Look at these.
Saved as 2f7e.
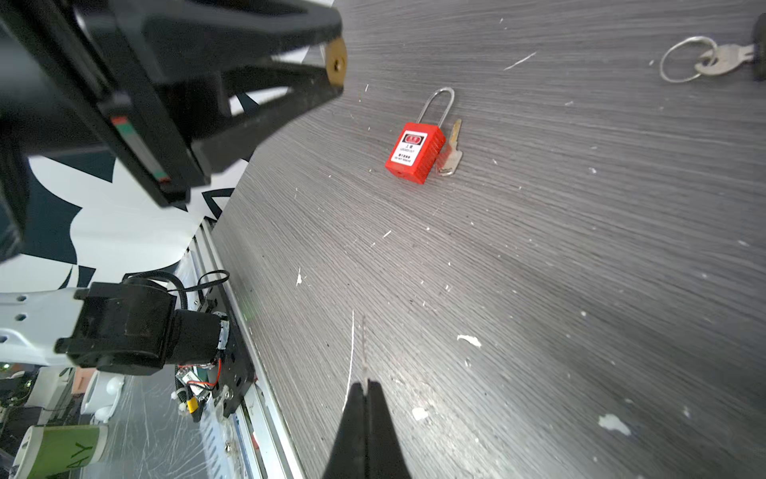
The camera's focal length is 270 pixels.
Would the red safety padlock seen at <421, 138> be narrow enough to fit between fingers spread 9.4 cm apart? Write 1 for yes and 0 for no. 1
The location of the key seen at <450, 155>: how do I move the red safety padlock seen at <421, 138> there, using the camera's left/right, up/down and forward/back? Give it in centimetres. right 2.5, down 1.5 and back 0.3
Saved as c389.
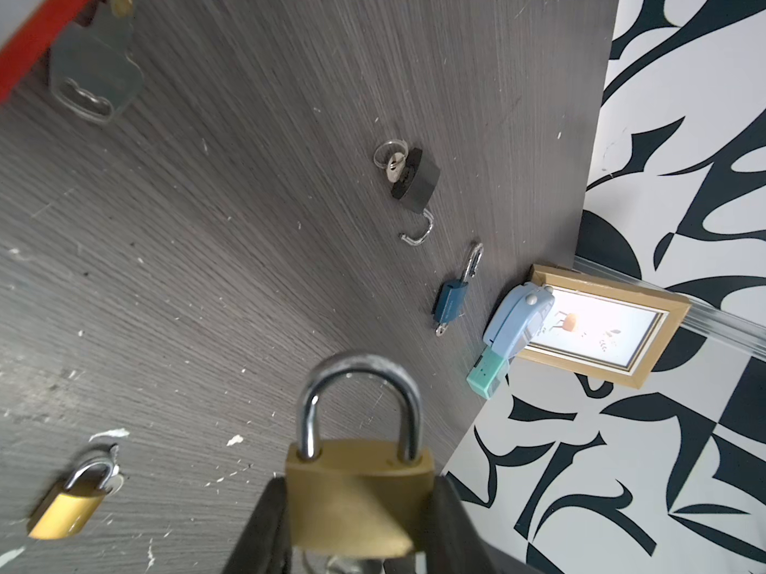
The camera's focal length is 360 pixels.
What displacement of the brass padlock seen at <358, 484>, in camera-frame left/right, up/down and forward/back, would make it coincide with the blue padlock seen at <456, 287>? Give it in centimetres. right 9.4, up 4.6 and forward 25.8
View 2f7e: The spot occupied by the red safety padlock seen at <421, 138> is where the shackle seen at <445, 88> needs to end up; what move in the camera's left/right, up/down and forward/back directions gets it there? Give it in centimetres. left 2.5, down 4.8 and back 1.2
